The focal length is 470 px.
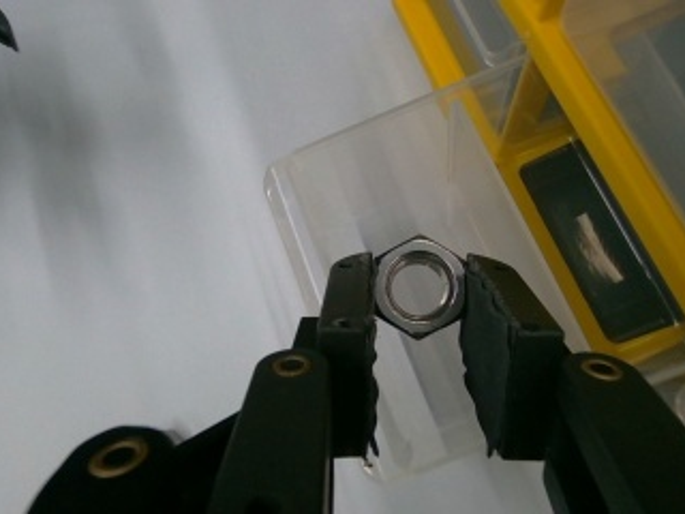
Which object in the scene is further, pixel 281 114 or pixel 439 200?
pixel 281 114

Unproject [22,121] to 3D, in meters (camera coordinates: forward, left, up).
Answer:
(0.333, 0.220, 0.094)

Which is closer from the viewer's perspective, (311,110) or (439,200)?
(439,200)

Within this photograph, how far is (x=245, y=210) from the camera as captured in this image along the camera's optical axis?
0.287m

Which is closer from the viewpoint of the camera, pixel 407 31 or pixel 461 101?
pixel 461 101

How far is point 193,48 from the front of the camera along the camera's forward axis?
12.82 inches

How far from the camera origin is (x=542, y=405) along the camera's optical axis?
7.1cm

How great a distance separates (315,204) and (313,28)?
0.547 feet

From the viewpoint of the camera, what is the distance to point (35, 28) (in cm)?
35.3

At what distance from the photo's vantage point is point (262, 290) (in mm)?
272

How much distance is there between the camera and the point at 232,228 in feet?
0.935

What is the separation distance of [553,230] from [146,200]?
24.2cm

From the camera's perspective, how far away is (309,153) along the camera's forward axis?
0.176 m

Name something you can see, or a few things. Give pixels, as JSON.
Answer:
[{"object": "clear rectangular plastic drawer", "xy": [347, 202]}, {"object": "shiny steel hexagonal nut", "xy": [418, 285]}]

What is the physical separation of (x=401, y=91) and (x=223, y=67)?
0.122 metres

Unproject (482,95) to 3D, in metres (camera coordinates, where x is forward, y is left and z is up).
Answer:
(0.182, -0.056, 0.064)

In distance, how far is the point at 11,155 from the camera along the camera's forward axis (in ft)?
1.072

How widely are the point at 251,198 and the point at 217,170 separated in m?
0.031
